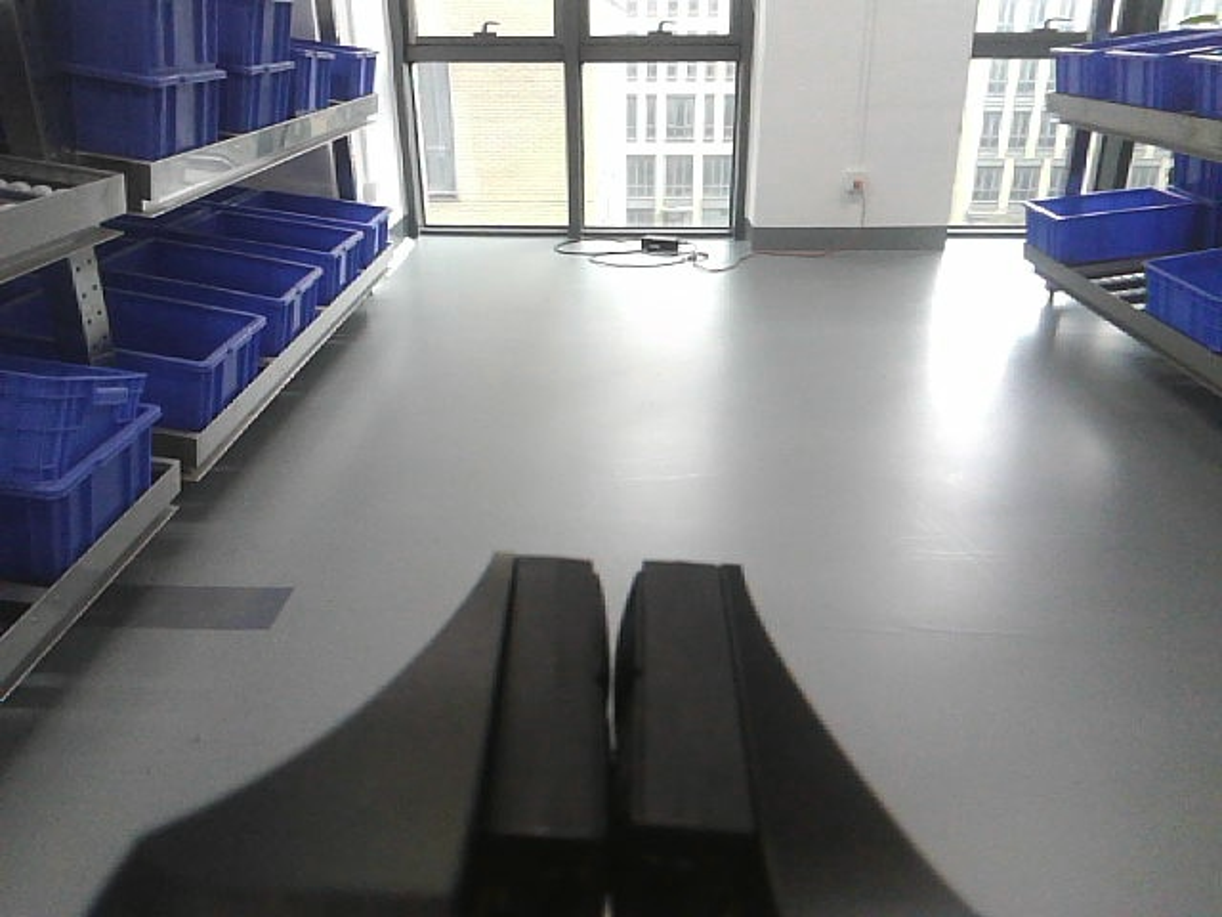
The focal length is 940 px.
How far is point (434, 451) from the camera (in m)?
2.374
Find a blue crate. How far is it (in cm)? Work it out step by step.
Position in the image: (134, 115)
Endpoints: (143, 159), (146, 77)
Apparent span = sqrt((146 - 143)^2 + (159 - 77)^2) = 82 px
Real span: about 14.7 cm
Distance from the camera = focal length * real span / apparent span = 940 * 14.7 / 82 = 168.5 cm
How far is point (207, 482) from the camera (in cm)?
219.8
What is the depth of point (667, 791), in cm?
8.2
